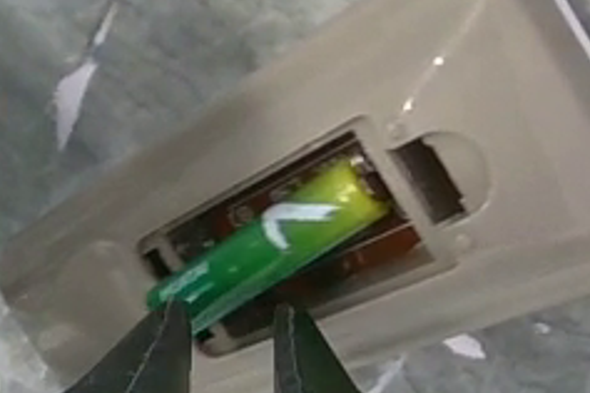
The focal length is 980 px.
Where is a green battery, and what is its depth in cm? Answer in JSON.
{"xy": [332, 205], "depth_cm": 13.9}
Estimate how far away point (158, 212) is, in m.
0.160
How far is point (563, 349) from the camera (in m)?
0.154
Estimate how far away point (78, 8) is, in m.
0.181
